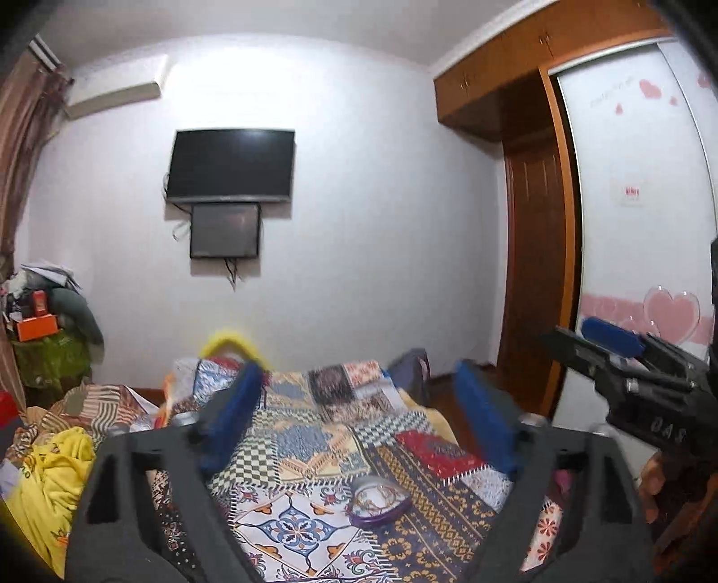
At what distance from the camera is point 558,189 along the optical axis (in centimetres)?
151.1

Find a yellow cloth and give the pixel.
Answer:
[50, 485]

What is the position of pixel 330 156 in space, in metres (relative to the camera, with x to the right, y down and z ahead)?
(-0.184, -0.818, 1.556)

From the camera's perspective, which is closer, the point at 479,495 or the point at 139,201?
the point at 479,495

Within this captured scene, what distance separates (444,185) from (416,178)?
0.804 feet

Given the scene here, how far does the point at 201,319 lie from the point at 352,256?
984mm

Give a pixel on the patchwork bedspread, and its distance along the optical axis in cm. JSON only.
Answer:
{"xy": [314, 431], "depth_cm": 54.5}

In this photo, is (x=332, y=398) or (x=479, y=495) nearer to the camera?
(x=479, y=495)

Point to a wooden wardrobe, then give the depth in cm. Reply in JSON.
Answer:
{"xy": [539, 224], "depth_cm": 172.3}

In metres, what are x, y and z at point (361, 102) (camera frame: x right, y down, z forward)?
(0.010, -1.275, 1.574)

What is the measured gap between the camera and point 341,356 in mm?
1725

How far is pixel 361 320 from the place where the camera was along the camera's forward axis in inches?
68.89

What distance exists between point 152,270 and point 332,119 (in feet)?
4.692

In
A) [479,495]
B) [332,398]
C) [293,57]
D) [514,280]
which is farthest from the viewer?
[514,280]

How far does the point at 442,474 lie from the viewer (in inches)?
15.87

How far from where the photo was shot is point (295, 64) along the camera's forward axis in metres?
1.373

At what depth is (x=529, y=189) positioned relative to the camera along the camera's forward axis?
1768 mm

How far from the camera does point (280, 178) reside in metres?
1.408

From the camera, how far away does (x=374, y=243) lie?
172.2 cm

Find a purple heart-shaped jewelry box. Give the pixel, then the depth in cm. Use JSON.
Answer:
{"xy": [378, 502], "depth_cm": 33.4}

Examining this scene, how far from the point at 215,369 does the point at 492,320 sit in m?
2.179

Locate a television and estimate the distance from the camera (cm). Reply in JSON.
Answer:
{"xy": [231, 166], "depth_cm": 129.5}
